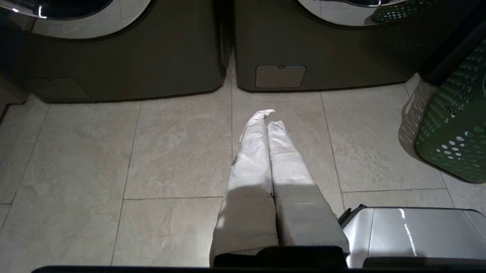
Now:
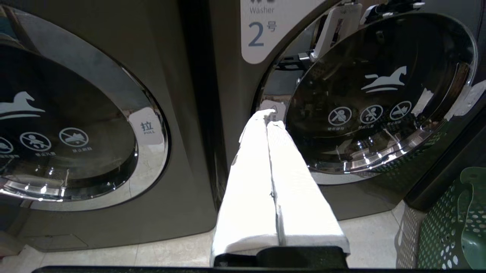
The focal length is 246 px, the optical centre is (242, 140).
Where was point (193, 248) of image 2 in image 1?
[196, 106]
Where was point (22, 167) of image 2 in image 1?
out of view
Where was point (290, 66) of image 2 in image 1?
out of view
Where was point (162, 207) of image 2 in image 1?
[162, 48]
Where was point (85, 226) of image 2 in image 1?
[82, 69]
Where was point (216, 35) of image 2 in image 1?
out of view
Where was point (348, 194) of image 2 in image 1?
[365, 48]
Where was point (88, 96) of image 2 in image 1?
out of view
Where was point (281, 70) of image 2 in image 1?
out of view
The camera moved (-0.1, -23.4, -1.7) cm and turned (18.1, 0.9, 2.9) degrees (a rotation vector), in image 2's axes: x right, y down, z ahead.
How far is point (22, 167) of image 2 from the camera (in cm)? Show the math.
Same point in image 1: out of view, so can't triangulate
Depth by eye ~ 59.1 cm
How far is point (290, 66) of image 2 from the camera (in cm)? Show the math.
Same point in image 1: out of view, so can't triangulate
Depth by eye ~ 46.5 cm
